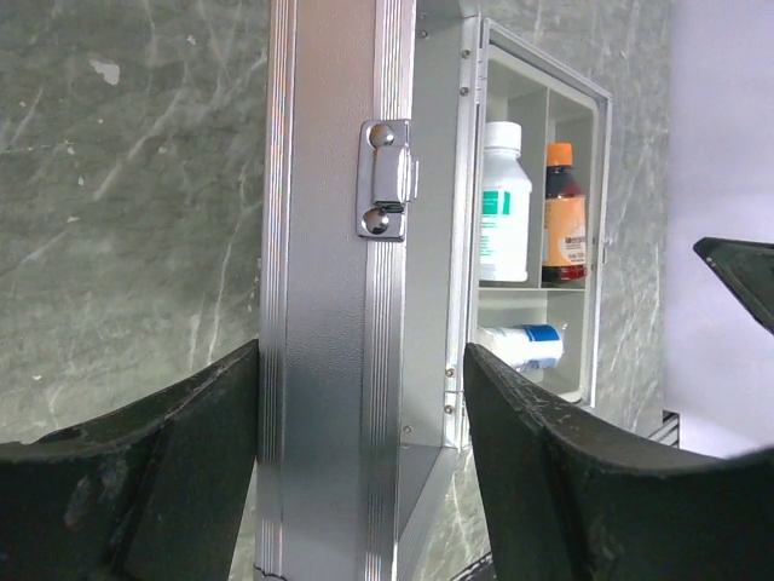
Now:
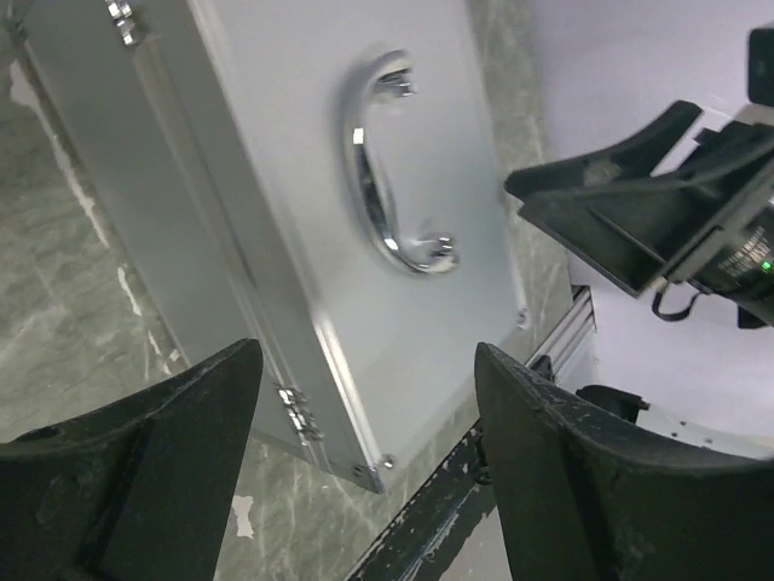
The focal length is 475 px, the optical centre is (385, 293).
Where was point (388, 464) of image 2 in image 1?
hidden
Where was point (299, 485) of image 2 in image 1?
hidden
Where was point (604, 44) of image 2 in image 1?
[731, 201]
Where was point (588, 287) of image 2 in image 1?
[677, 415]
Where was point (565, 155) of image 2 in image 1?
[677, 287]
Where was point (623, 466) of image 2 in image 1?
on the gripper
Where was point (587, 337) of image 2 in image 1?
hidden
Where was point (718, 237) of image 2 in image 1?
out of view
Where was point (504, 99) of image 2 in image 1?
[638, 226]
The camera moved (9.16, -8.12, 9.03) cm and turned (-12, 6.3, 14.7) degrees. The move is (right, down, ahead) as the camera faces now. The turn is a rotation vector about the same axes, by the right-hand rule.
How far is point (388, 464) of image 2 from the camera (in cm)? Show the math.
Same point in image 1: hidden, so can't triangulate
Depth ≈ 21.1 cm
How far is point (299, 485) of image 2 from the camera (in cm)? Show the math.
Same point in image 1: hidden, so can't triangulate
Depth ≈ 37.4 cm
